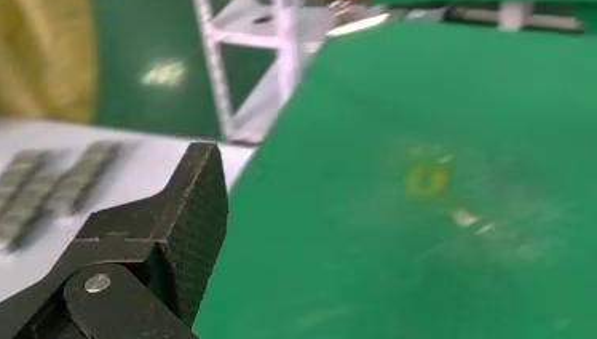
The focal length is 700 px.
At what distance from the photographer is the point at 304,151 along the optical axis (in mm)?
613

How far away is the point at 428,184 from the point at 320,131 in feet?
0.391

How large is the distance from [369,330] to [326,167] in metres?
0.171

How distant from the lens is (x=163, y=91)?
213.4 centimetres

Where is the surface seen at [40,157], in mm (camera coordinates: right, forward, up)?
(-266, 771, 15)

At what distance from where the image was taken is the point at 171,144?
30.80 inches

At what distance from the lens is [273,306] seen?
1.588 ft

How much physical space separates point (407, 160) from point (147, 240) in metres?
0.483

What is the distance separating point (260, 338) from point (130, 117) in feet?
5.451

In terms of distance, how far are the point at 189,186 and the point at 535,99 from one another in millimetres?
572

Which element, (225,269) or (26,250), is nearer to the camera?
(225,269)

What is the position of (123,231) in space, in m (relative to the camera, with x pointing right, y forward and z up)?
(-0.030, 0.128, -0.010)

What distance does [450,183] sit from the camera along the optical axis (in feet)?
1.857

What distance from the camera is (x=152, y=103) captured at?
209.0 centimetres

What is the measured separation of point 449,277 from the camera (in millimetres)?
490

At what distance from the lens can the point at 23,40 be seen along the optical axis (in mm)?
826

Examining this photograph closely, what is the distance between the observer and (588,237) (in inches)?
19.89

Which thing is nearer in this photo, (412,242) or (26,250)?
(412,242)

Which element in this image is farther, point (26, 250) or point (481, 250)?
point (26, 250)

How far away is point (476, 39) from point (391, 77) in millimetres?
122

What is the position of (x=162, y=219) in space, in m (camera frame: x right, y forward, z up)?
(-0.024, 0.130, -0.009)
